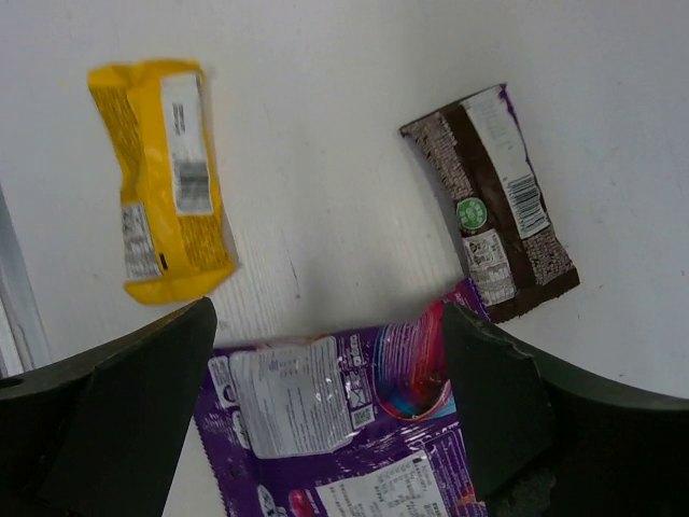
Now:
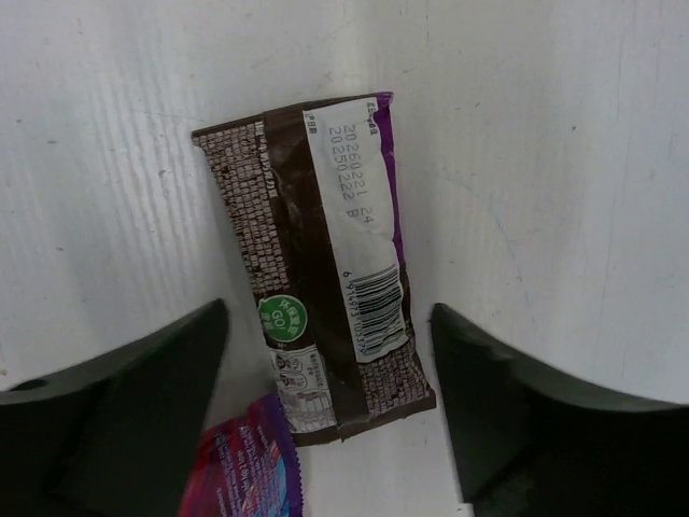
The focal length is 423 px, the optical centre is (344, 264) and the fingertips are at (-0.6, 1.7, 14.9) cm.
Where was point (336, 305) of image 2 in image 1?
[502, 200]
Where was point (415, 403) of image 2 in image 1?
[564, 274]
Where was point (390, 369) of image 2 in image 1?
[543, 242]
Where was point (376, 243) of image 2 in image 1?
[517, 159]
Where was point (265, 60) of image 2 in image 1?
[430, 86]
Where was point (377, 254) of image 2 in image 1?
[520, 165]
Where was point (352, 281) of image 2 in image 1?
[509, 183]
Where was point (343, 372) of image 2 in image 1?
[515, 244]
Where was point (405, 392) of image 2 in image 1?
[556, 260]
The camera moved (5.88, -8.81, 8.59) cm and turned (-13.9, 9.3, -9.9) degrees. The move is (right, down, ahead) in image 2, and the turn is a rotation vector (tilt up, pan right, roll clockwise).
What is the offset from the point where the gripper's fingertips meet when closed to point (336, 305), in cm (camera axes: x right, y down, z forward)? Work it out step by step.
In image 1: (502, 200)
Lens distortion: small
Corrected for the turn = (502, 200) rotated by (13.9, -9.3, 9.9) degrees = (452, 119)
Shift in y = 119 - 305 = -186 px
Pixels from centre = 119 - 264 = -145 px
Depth = (focal length * move down - pixels from centre * move ahead) / shift = (423 * (-8.81) - (-145) * 8.59) / (-186) = (-3726.63 - (-1245.55)) / (-186) = -2481.08 / (-186) = 13.3 cm
Right of the camera = (x - centre x) * depth / focal length = (336 - 344) * 13.3 / 423 = -0.3 cm
Down from the camera = (y - centre y) * depth / focal length = (305 - 264) * 13.3 / 423 = 1.3 cm
From the fingertips = (right, down, depth) - fingertips = (-0.3, 1.3, 13.3) - (-0.6, 1.7, 14.9) = (0.3, -0.4, -1.6) cm
Between the fingers? maybe
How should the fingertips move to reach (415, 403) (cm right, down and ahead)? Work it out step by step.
In image 1: (564, 274)
Lens distortion: small
Corrected for the turn = (564, 274) rotated by (13.9, -9.3, 9.9) degrees = (489, 203)
Shift in y = 203 - 403 = -200 px
Pixels from centre = 203 - 264 = -61 px
Depth = (focal length * move down - pixels from centre * move ahead) / shift = (423 * (-8.81) - (-61) * 8.59) / (-200) = (-3726.63 - (-523.99)) / (-200) = -3202.64 / (-200) = 16.0 cm
Right of the camera = (x - centre x) * depth / focal length = (415 - 344) * 16.0 / 423 = 2.7 cm
Down from the camera = (y - centre y) * depth / focal length = (403 - 264) * 16.0 / 423 = 5.3 cm
From the fingertips = (right, down, depth) - fingertips = (2.7, 5.3, 16.0) - (-0.6, 1.7, 14.9) = (3.3, 3.6, 1.1) cm
Between the fingers? no
